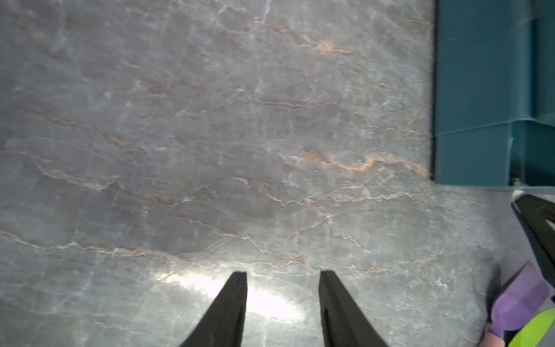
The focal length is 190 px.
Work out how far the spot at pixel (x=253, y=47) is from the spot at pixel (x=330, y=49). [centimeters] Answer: 7.6
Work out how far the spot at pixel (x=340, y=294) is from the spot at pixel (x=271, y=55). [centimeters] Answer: 16.9
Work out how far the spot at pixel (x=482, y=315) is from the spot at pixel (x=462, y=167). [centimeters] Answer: 20.3
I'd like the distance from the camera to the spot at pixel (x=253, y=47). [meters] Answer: 0.163
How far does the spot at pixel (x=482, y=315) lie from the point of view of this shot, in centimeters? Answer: 25.3
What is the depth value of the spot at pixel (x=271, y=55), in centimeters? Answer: 16.8
